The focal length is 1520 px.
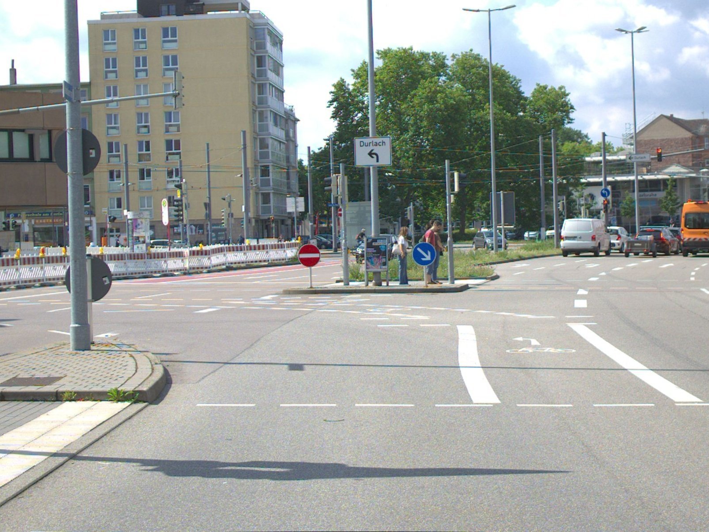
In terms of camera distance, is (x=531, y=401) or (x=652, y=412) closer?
(x=652, y=412)

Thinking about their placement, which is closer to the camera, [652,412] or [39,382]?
[652,412]

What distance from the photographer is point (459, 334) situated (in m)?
23.1

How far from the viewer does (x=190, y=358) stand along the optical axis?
741 inches

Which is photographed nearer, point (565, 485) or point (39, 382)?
point (565, 485)

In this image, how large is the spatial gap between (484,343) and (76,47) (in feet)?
22.5

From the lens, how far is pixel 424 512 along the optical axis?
28.0 feet

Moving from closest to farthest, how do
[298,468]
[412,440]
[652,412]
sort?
[298,468] < [412,440] < [652,412]

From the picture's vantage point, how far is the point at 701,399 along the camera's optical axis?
14.1 metres

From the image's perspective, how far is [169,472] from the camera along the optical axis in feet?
32.5

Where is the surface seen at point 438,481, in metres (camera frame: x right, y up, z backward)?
(0.53, -1.35, -9.57)

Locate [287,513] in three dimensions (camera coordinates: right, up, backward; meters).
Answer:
(-0.37, -1.37, -8.45)

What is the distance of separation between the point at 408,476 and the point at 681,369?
8133 mm

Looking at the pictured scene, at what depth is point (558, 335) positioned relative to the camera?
74.4 feet

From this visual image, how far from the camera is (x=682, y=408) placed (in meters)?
13.4

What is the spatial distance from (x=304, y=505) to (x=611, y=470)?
2334 millimetres

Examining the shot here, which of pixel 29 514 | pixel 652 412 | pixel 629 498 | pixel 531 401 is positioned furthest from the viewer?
pixel 531 401

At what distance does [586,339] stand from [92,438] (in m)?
11.5

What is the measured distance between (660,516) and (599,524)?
17.7 inches

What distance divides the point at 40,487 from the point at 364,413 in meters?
4.38

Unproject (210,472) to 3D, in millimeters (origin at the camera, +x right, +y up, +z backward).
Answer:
(-934, -1334, -9866)

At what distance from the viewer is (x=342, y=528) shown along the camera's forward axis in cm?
795

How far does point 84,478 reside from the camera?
9.75 metres
